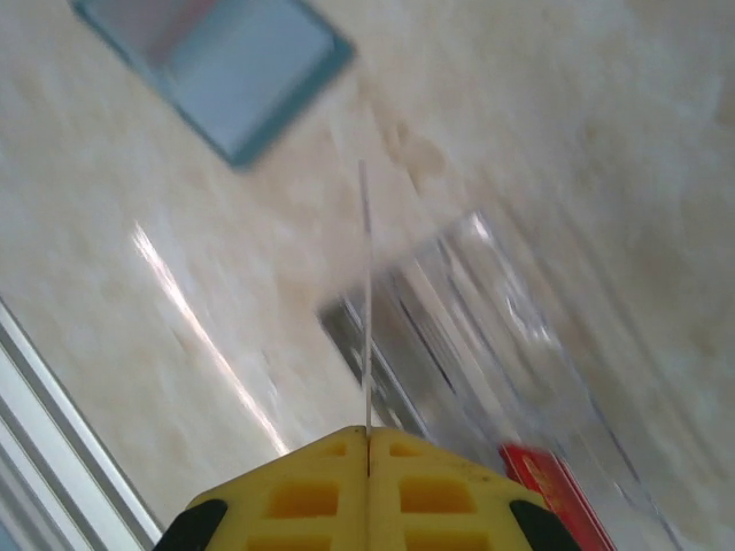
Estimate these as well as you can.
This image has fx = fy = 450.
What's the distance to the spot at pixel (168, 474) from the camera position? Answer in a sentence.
It's roughly 29.8cm from the lens.
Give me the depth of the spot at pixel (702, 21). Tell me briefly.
About 27.0cm from the camera.
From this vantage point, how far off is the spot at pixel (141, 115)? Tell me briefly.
Looks like 28.9cm.
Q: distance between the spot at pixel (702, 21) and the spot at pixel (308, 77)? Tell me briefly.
24.1cm
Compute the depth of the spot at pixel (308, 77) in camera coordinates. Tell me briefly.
About 27.9cm from the camera.
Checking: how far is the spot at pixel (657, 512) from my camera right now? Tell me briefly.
Depth: 28.5cm.
